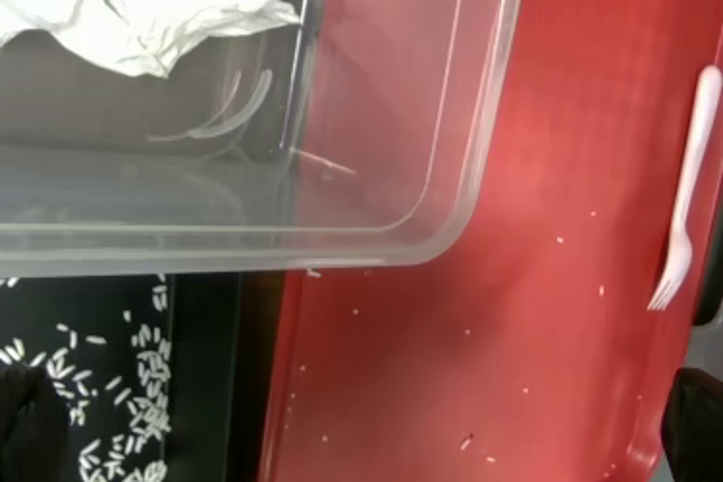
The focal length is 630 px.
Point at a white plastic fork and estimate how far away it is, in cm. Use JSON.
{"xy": [679, 257], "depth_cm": 39.3}
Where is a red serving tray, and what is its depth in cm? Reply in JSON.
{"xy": [500, 348], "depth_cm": 33.3}
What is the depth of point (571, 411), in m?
0.377
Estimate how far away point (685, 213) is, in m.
0.394
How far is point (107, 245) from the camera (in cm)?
12.4
